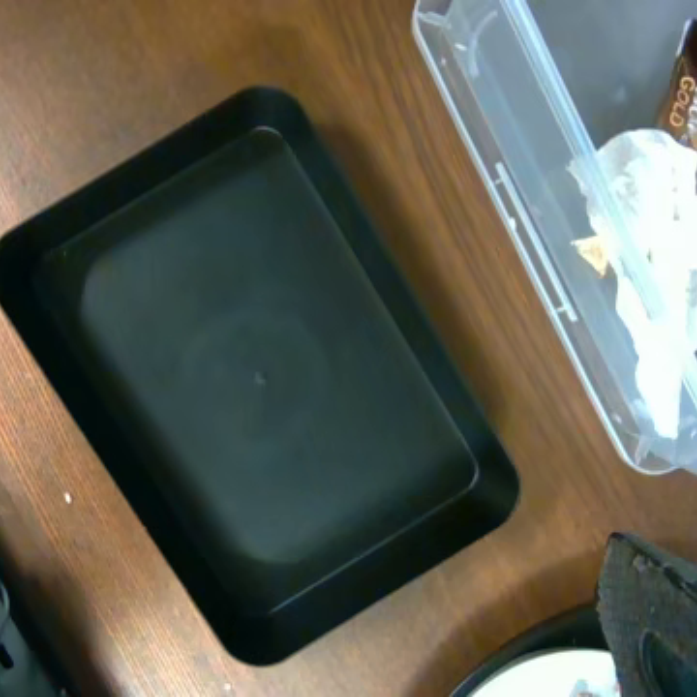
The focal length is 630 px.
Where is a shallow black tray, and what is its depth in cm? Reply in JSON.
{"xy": [206, 299], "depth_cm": 36.5}
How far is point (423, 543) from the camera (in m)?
0.37
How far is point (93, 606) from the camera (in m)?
0.37
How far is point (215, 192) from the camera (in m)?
0.36
